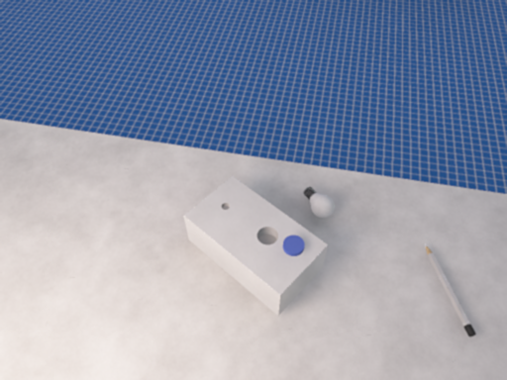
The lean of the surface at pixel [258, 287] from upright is 0°.
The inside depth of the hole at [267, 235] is 2 cm.
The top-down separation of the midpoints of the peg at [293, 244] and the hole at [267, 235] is 4 cm.
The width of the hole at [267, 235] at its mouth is 3 cm.
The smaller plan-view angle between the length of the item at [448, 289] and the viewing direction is 12°.
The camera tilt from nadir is 38°.
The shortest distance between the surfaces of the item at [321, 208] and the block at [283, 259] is 6 cm.
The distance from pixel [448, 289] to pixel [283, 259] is 23 cm.
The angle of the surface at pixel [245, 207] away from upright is 90°.
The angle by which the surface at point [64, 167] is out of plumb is 90°.
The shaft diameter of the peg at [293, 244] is 3 cm.
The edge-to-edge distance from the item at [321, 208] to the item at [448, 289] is 14 cm.
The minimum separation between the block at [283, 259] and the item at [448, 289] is 15 cm.
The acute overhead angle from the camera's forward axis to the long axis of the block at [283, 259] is 47°.
